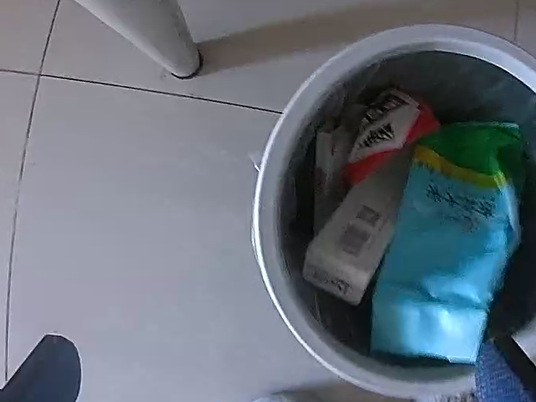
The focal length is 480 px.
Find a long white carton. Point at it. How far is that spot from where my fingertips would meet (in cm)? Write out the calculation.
Where the fingertips would meet: pixel (276, 322), depth ≈ 13.1 cm
Long white carton: pixel (350, 234), depth ≈ 33.2 cm
Ahead = object depth - fingertip depth = 33.2 - 13.1 = 20.1 cm
Right of the fingertips ≈ 5.2 cm
Down from the fingertips ≈ -0.9 cm
Distance = √(ahead² + right² + down²) = √(20.1² + 5.2² + (-0.9)²) = 20.8 cm
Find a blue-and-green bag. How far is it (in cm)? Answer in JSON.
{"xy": [444, 246], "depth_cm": 31.7}
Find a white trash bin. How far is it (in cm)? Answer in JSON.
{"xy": [273, 168], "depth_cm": 31.3}
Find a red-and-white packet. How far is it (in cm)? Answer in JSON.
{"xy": [385, 133], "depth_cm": 33.8}
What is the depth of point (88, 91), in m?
0.553
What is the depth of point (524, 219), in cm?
35.2
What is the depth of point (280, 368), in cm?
57.4
